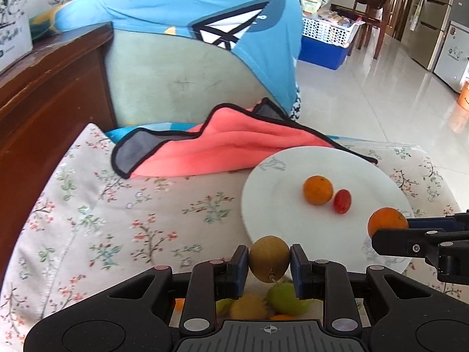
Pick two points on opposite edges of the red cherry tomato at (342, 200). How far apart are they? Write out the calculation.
True span ≈ 2.9 cm
Edge pixels: (339, 214), (345, 189)
Apparent span = √((345 - 339)² + (214 - 189)²) = 26 px
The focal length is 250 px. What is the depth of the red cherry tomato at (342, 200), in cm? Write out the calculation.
Depth = focal length · true span / apparent span = 250 · 2.9 / 26 = 27.9 cm
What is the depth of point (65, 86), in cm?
22.3
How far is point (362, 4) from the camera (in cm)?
221.7
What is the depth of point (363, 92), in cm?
138.0
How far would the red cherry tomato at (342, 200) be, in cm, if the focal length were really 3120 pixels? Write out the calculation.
Depth = focal length · true span / apparent span = 3120 · 2.9 / 26 = 348.0 cm
